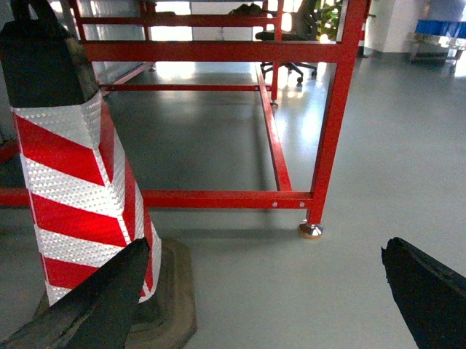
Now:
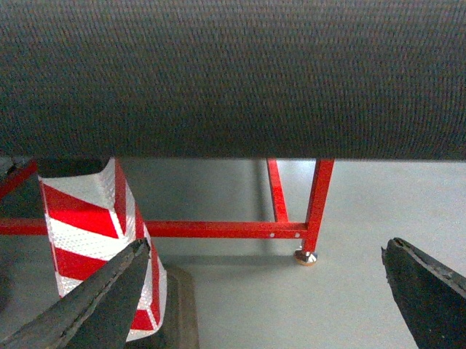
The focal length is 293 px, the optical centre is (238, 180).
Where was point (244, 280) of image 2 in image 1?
[244, 253]
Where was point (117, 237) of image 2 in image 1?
[103, 184]
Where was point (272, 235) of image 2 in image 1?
[275, 204]
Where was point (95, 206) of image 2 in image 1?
[77, 145]
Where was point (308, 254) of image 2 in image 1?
[313, 226]
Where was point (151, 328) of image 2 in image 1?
[144, 294]
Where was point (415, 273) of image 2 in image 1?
on the gripper
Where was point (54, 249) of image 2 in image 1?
[32, 196]
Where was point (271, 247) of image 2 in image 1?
[274, 219]
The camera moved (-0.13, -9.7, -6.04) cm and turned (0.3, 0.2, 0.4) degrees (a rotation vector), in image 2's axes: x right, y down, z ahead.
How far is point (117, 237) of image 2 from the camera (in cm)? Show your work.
Same point in image 1: (103, 184)
Lens distortion: small
Without the rotation = (103, 184) rotated by (-0.3, -0.2, -0.4) degrees = (102, 186)
Parallax in y = 186 - 237 = -51 px
Pixels from centre = 186 - 180 = 6 px
Depth = (focal length × move down - pixels from centre × move ahead) / parallax = (293 × (-9.7) - 6 × (-6.04)) / (-51) = (-2842.1 - (-36.24)) / (-51) = -2805.86 / (-51) = 55.0 cm
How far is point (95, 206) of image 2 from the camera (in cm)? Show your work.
Same point in image 1: (77, 145)
Lens distortion: small
Without the rotation = (77, 145) rotated by (-0.3, -0.2, -0.4) degrees = (76, 148)
Parallax in y = 148 - 206 = -58 px
Pixels from centre = 148 - 180 = -32 px
Depth = (focal length × move down - pixels from centre × move ahead) / parallax = (293 × (-9.7) - (-32) × (-6.04)) / (-58) = (-2842.1 - 193.28) / (-58) = -3035.38 / (-58) = 52.3 cm
